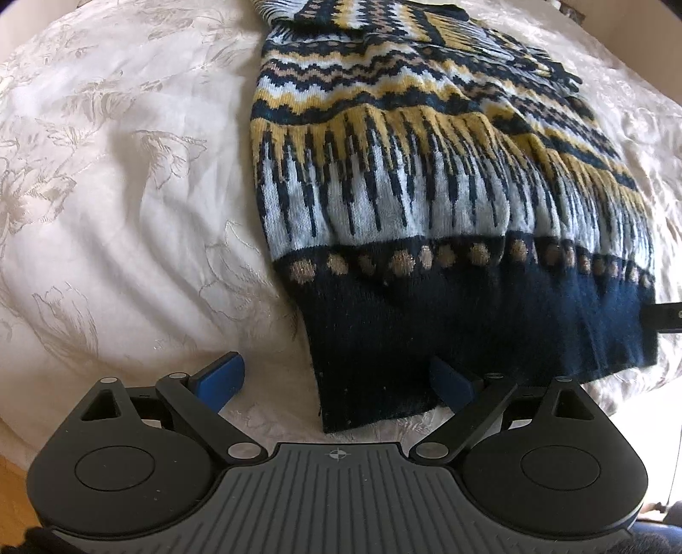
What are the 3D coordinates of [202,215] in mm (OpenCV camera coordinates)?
(-62, -31, 132)

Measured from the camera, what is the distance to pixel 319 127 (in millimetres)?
154

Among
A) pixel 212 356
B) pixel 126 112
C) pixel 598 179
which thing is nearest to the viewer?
pixel 212 356

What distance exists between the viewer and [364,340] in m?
0.131

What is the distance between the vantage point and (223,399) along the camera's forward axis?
107mm

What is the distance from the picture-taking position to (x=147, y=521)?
35 mm

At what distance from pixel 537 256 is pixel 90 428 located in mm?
204

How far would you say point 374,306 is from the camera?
13.5cm

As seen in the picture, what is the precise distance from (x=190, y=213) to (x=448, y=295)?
12.5cm

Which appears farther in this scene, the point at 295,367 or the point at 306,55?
the point at 306,55

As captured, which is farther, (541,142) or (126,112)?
(541,142)

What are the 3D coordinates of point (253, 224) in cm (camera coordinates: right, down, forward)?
(-3.8, -2.7, 13.7)

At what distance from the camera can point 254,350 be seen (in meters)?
0.132

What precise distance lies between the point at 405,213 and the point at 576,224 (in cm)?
12.4

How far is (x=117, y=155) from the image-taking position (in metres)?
0.136

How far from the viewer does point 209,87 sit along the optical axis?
0.173m

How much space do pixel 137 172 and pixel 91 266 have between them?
0.179 feet
